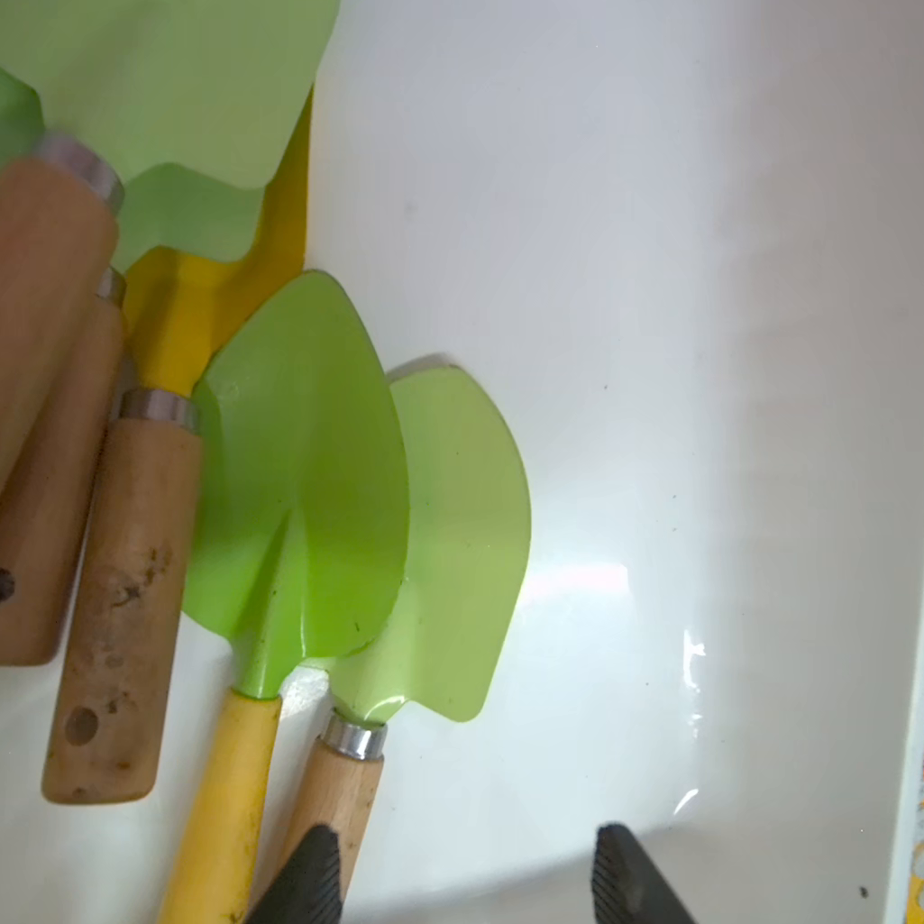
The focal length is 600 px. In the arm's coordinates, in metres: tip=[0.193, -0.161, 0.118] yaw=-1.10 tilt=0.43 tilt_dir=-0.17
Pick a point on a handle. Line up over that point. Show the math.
Handle: at (110, 713)
Where the gripper would land: (385, 660)
Offset right in the image ≈ -0.063 m
Offset up in the image ≈ 0.009 m, ignoring height (the point only appears below the landing spot because of the viewpoint)
Image right, in the arm's axes = (cos(yaw), sin(yaw)) = (cos(-1.10), sin(-1.10)) = (0.454, -0.891)
Image up, in the arm's axes = (-sin(yaw), cos(yaw)) = (0.891, 0.454)
Move = offset right × image right + offset up × image up = -0.063 × (0.454, -0.891) + 0.009 × (0.891, 0.454) = (-0.021, 0.060) m
Target = tip + move = (0.193, -0.161) + (-0.021, 0.060) = (0.172, -0.101) m
Distance to move = √((-0.021)² + 0.060²) = 0.064 m
Lined up already (within 0.02 m)? 0.064 ≥ 0.02, so no
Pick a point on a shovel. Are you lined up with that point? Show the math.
Shovel: at (428, 660)
Where the gripper would land: (385, 660)
Offset right in the image ≈ 0.013 m
Offset up in the image ≈ 0.000 m
Image right, in the arm's axes = (cos(yaw), sin(yaw)) = (cos(-1.10), sin(-1.10)) = (0.454, -0.891)
Image up, in the arm's axes = (-sin(yaw), cos(yaw)) = (0.891, 0.454)
Move = offset right × image right + offset up × image up = 0.013 × (0.454, -0.891) + 0.000 × (0.891, 0.454) = (0.006, -0.012) m
Target = tip + move = (0.193, -0.161) + (0.006, -0.012) = (0.199, -0.173) m
Distance to move = √(0.006² + (-0.012)²) = 0.013 m
Lined up (within 0.02 m)? 0.013 < 0.02, so yes
